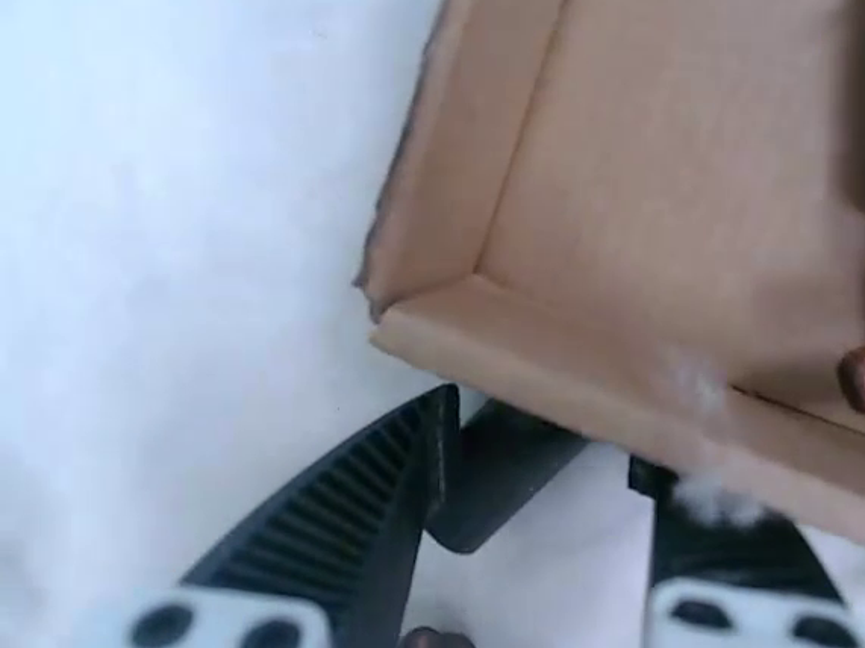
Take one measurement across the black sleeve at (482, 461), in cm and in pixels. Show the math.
Real size ≈ 1.7 cm
Edges: (459, 438), (524, 503)
Size in pixels = √((524 - 459)² + (503 - 438)²) = 92 px
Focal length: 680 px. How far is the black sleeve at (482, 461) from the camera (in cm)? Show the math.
Distance from the camera = focal length · real size / size in pixels = 680 · 1.7 / 92 = 12.6 cm
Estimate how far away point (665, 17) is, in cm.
11.9
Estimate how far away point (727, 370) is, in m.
0.120
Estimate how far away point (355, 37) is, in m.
0.132
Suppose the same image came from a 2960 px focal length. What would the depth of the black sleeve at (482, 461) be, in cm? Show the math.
Distance from the camera = focal length · real size / size in pixels = 2960 · 1.7 / 92 = 54.7 cm
